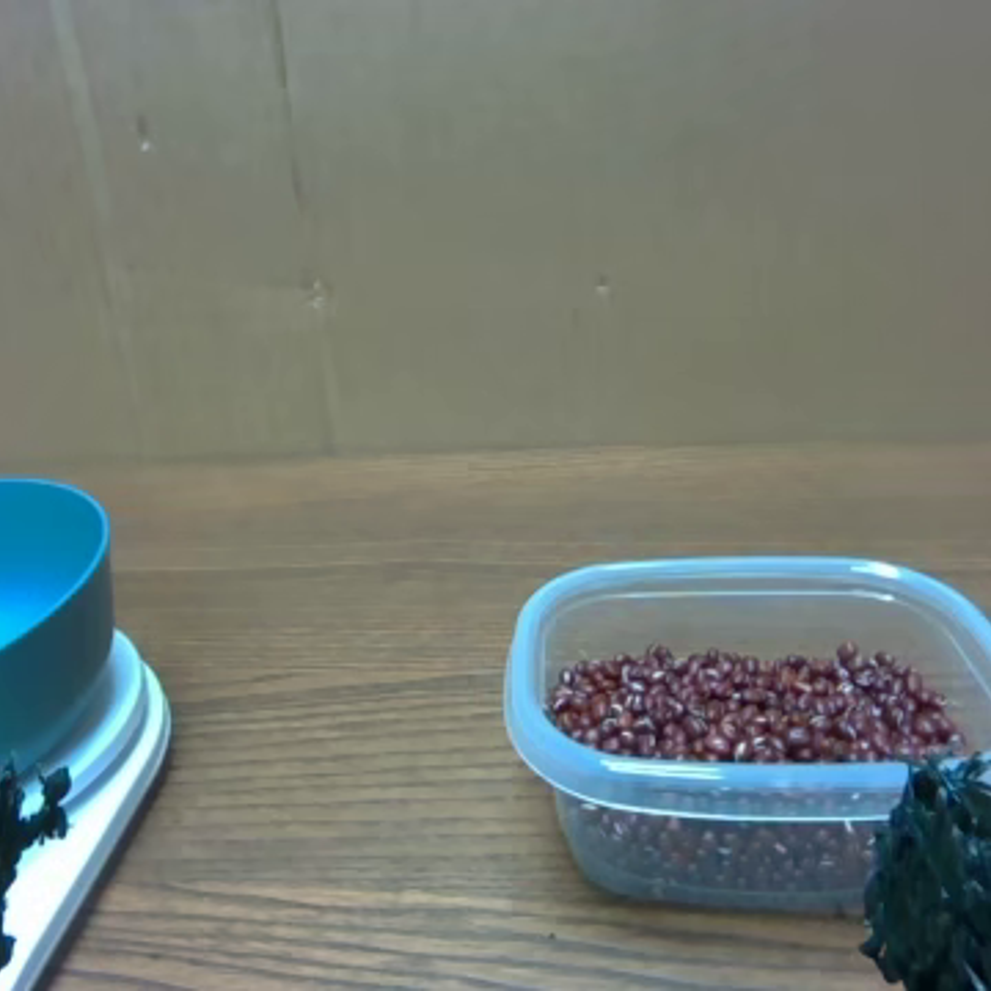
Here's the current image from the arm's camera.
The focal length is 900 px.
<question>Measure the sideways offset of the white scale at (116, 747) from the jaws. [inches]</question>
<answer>5.1 in left</answer>
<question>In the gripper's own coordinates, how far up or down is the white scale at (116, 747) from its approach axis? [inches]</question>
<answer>6.1 in down</answer>
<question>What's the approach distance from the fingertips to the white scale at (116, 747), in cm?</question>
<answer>Approx. 19.0 cm</answer>
